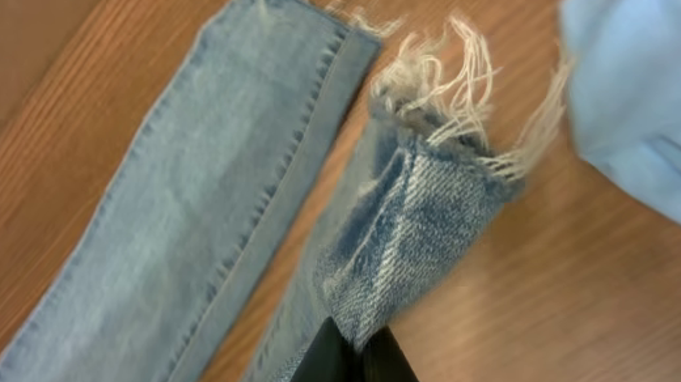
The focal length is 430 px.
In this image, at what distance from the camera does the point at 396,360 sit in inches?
2.79

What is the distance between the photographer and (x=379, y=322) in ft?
0.282

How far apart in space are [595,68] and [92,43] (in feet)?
1.312

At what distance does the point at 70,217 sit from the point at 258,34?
0.811 feet

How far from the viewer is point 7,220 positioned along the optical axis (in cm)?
42.6

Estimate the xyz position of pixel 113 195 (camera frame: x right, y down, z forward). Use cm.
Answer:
(-19.9, 0.4, 37.8)

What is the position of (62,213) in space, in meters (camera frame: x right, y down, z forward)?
(-0.258, 0.021, 0.400)

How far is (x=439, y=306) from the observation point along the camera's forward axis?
11.09 inches

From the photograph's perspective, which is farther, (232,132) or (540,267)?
(232,132)

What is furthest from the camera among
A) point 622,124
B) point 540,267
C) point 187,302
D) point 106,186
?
point 106,186

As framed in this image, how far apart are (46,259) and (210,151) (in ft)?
0.690

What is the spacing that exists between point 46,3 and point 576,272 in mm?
455

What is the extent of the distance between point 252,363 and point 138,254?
0.137 metres

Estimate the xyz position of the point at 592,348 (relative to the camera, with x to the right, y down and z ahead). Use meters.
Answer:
(0.152, 0.095, 0.250)

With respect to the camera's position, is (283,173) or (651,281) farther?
(283,173)

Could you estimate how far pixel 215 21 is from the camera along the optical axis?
337 mm

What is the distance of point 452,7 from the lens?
274 mm

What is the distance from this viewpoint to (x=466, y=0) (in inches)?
10.67

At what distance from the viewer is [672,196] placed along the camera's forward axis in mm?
229

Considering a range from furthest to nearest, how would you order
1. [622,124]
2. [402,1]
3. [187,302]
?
[187,302], [402,1], [622,124]

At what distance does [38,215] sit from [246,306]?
0.238m

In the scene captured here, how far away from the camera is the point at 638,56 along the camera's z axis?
21.5 cm
